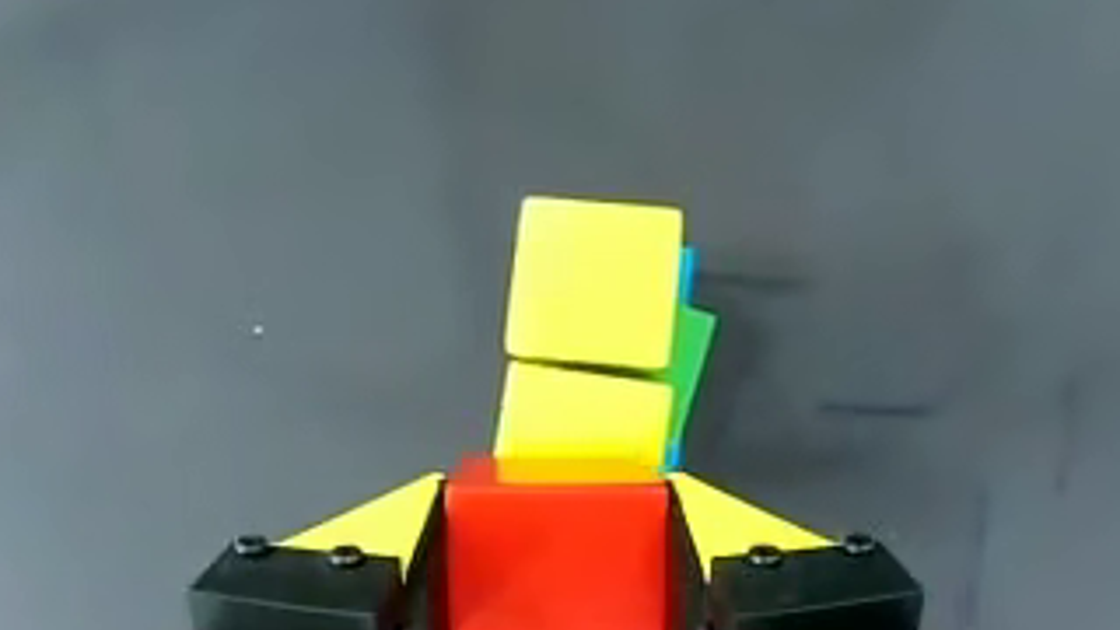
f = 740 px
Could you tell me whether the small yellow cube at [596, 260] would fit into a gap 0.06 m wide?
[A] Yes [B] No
A
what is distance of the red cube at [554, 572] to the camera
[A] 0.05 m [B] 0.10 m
B
